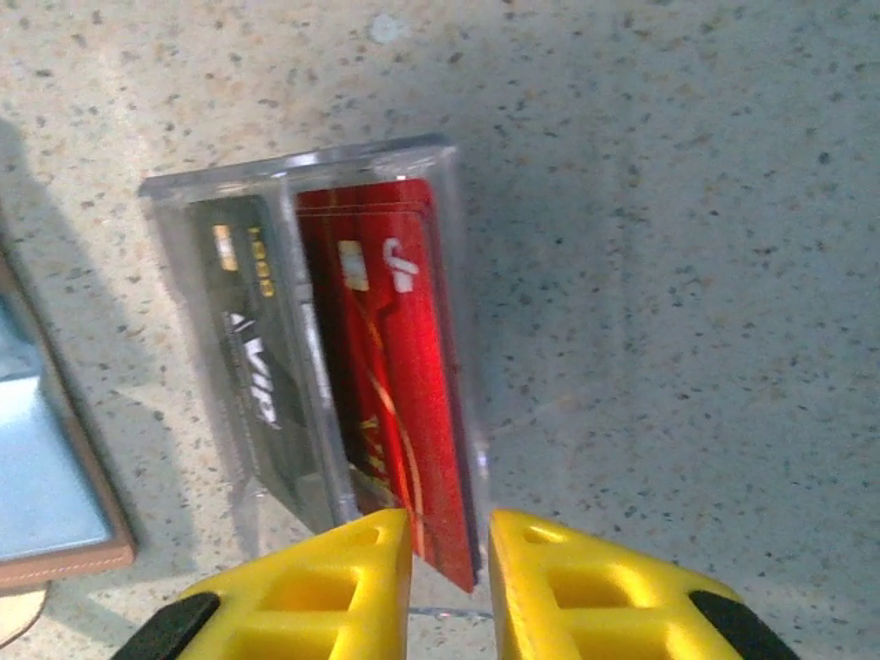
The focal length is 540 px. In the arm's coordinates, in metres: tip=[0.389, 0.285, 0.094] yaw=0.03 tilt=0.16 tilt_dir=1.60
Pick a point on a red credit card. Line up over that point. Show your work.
Red credit card: at (399, 385)
Spot straight below the gripper: (449, 477)
Gap right in the image ≈ -0.011 m
Gap up in the image ≈ 0.015 m
Image right, in the arm's axes = (cos(yaw), sin(yaw)) = (cos(0.03), sin(0.03)) = (1.000, 0.030)
Image up, in the arm's axes = (-sin(yaw), cos(yaw)) = (-0.030, 1.000)
Move = gap right * image right + gap up * image up = -0.011 * (1.000, 0.030) + 0.015 * (-0.030, 1.000) = (-0.011, 0.015) m
Target = tip + move = (0.389, 0.285) + (-0.011, 0.015) = (0.378, 0.300) m
Length of the move = sqrt((-0.011)^2 + 0.015^2) = 0.019 m
Lined up to begin with (within 0.02 m)? 0.019 < 0.02, so yes
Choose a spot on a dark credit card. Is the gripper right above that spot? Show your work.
Dark credit card: at (261, 371)
Spot straight below the gripper: (449, 477)
Gap right in the image ≈ -0.047 m
Gap up in the image ≈ 0.011 m
Image right, in the arm's axes = (cos(yaw), sin(yaw)) = (cos(0.03), sin(0.03)) = (1.000, 0.030)
Image up, in the arm's axes = (-sin(yaw), cos(yaw)) = (-0.030, 1.000)
Move = gap right * image right + gap up * image up = -0.047 * (1.000, 0.030) + 0.011 * (-0.030, 1.000) = (-0.047, 0.010) m
Target = tip + move = (0.389, 0.285) + (-0.047, 0.010) = (0.342, 0.295) m
Length of the move = sqrt((-0.047)^2 + 0.010^2) = 0.048 m
Lined up (within 0.02 m)? 0.048 >= 0.02, so no
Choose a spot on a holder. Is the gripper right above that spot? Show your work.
Holder: at (57, 481)
Spot straight below the gripper: (449, 477)
Gap right in the image ≈ -0.128 m
Gap up in the image ≈ -0.035 m
Image right, in the arm's axes = (cos(yaw), sin(yaw)) = (cos(0.03), sin(0.03)) = (1.000, 0.030)
Image up, in the arm's axes = (-sin(yaw), cos(yaw)) = (-0.030, 1.000)
Move = gap right * image right + gap up * image up = -0.128 * (1.000, 0.030) + (-0.035) * (-0.030, 1.000) = (-0.127, -0.039) m
Target = tip + move = (0.389, 0.285) + (-0.127, -0.039) = (0.262, 0.246) m
Length of the move = sqrt((-0.127)^2 + (-0.039)^2) = 0.133 m
Lined up (within 0.02 m)? 0.133 >= 0.02, so no
